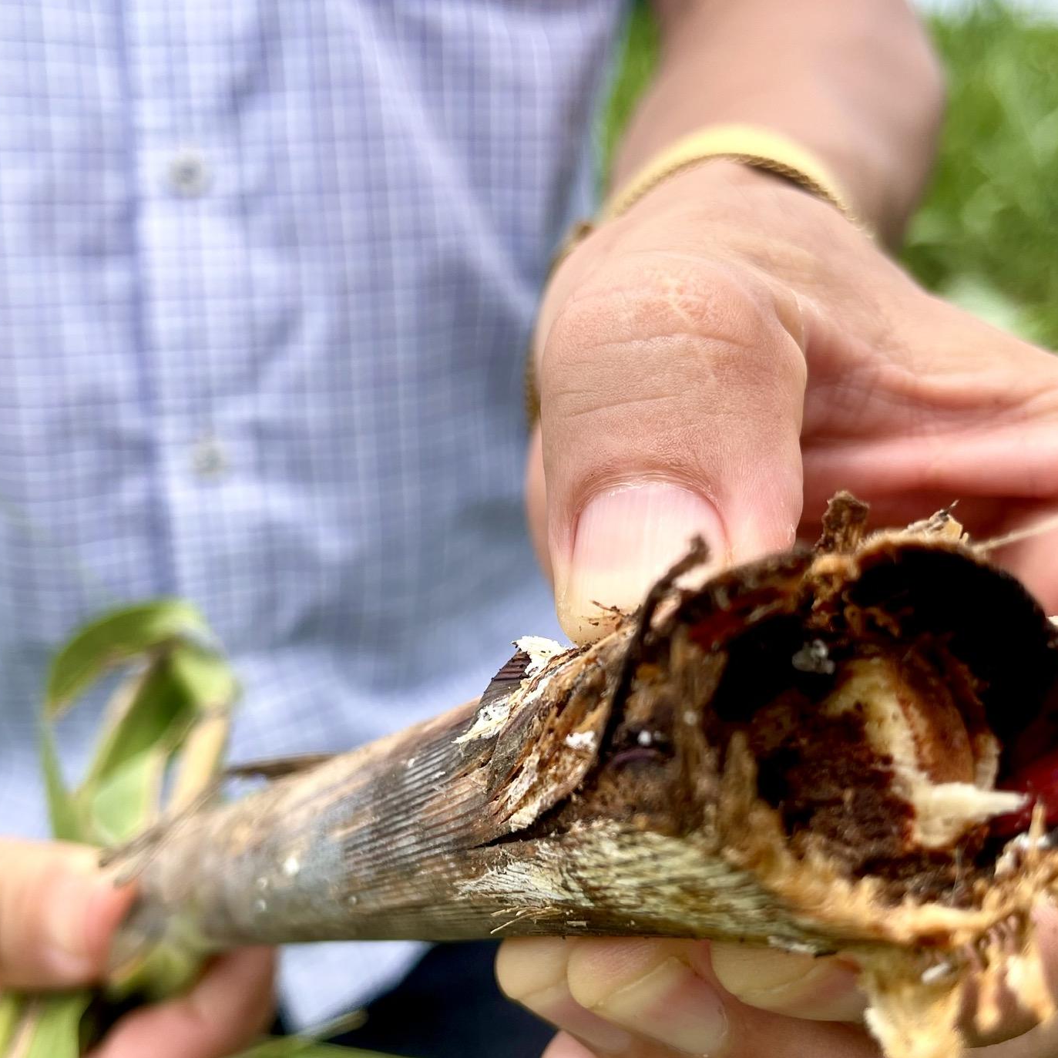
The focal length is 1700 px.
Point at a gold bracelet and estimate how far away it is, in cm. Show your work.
Position in the image: (691, 155)
Endpoints: (525, 348), (790, 139)
Apparent span = sqrt((790 - 525)^2 + (348 - 139)^2) = 337 px
Real span: about 6.0 cm
Depth = focal length * real span / apparent span = 1700 * 6.0 / 337 = 30.3 cm
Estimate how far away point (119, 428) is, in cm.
39.2
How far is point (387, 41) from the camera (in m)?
0.388
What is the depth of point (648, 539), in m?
0.214
